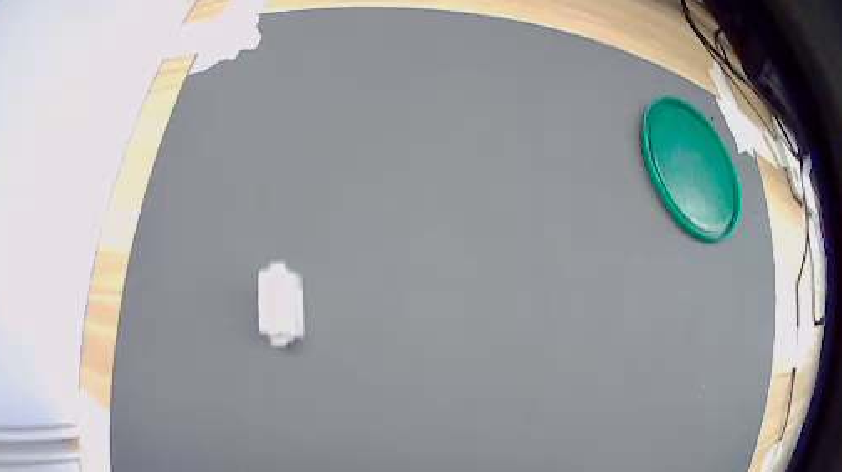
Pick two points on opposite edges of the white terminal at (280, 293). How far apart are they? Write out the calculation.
True size ≈ 3.3 cm
Endpoints: (280, 261), (280, 347)
Size in the image = 347 - 261 = 86 px
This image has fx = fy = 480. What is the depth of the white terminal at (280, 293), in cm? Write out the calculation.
Distance = focal length · true size / size in the image = 480 · 3.3 / 86 = 18.4 cm
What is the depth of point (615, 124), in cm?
19.3
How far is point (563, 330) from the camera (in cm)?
17.9
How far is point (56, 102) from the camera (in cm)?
15.9
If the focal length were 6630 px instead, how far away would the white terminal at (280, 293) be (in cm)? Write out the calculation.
Distance = focal length · true size / size in the image = 6630 · 3.3 / 86 = 254.4 cm
